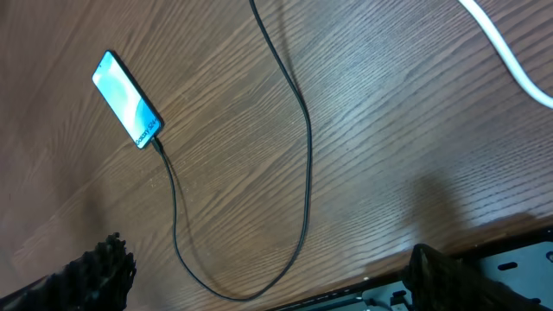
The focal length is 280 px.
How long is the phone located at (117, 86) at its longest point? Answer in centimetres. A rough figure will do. 16 cm
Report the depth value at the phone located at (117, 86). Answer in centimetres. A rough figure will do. 46 cm
